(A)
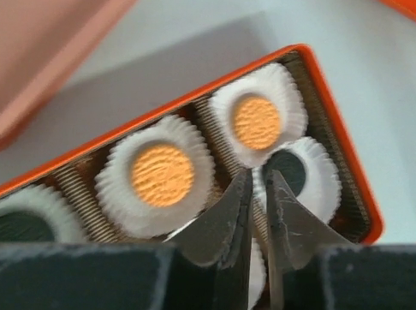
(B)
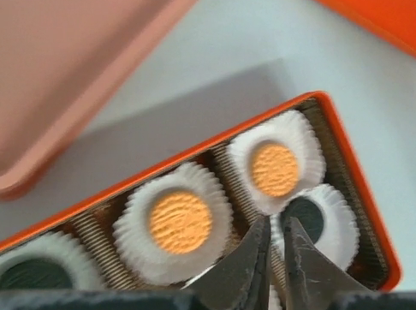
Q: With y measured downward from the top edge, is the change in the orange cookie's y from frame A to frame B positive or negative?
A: positive
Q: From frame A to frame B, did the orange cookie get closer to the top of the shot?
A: no
